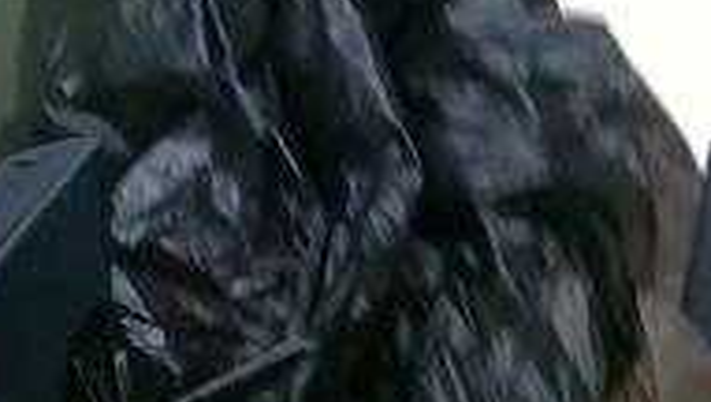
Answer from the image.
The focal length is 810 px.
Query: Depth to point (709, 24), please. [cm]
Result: 40.0
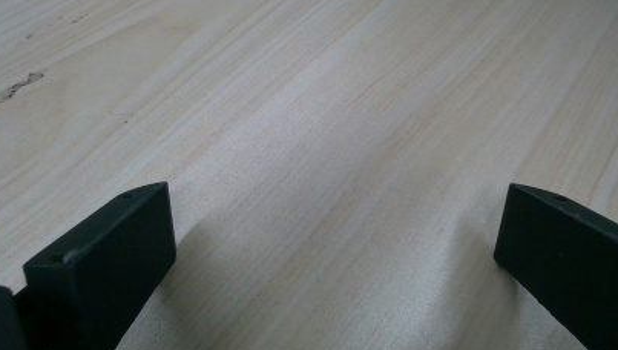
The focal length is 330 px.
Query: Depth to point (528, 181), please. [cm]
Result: 11.1
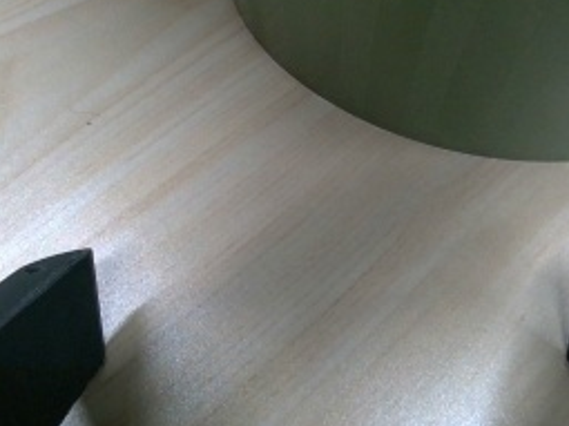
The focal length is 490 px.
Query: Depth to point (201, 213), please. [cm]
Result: 11.6
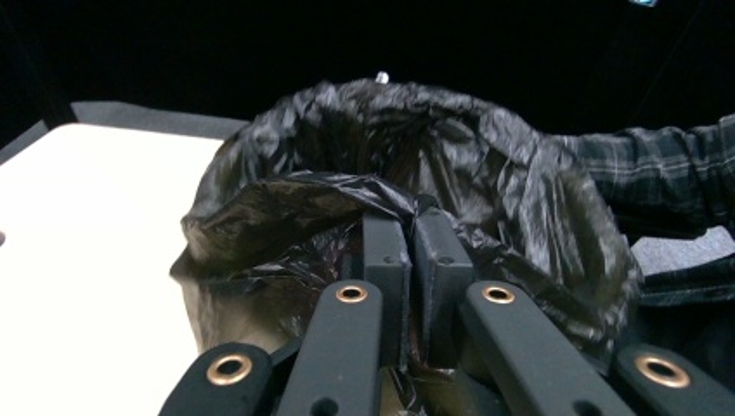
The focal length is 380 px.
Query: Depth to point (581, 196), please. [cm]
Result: 21.5
